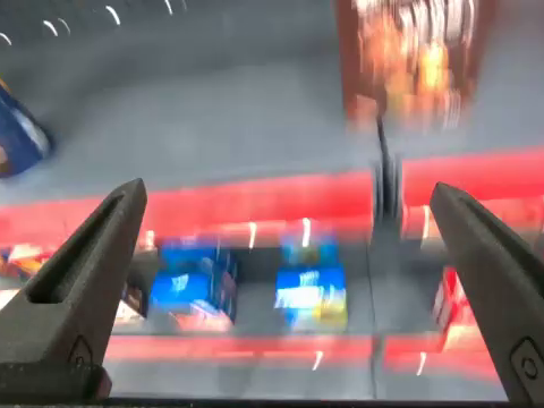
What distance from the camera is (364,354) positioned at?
0.524 metres

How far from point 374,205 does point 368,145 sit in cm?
4.0

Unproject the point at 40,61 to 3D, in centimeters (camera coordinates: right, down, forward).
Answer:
(-27.7, -17.0, 43.4)

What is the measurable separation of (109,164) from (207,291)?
247 millimetres

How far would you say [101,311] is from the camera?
86 mm

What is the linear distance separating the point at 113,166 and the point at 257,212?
129 mm

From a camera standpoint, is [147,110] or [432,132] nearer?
[432,132]

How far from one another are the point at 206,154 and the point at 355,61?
127mm

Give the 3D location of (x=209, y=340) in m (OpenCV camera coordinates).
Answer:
(-0.096, 0.209, 0.564)

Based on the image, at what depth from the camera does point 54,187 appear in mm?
300

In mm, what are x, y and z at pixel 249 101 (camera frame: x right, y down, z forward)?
(-18, -85, 306)

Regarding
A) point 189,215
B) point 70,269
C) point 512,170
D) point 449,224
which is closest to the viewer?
point 70,269

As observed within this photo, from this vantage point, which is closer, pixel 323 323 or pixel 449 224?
pixel 449 224

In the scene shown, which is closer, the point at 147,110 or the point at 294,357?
the point at 147,110

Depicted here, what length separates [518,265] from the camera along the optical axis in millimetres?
88

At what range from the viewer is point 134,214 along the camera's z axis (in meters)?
0.109

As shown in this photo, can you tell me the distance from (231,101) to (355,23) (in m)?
0.142

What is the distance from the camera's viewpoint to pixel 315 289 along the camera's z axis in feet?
1.537

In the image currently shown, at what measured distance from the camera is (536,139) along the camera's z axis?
0.210m

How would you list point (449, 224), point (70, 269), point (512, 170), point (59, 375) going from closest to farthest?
point (59, 375) < point (70, 269) < point (449, 224) < point (512, 170)

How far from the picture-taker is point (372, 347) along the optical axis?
52.4cm

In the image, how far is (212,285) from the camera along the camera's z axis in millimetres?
502

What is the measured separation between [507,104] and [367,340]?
393 mm
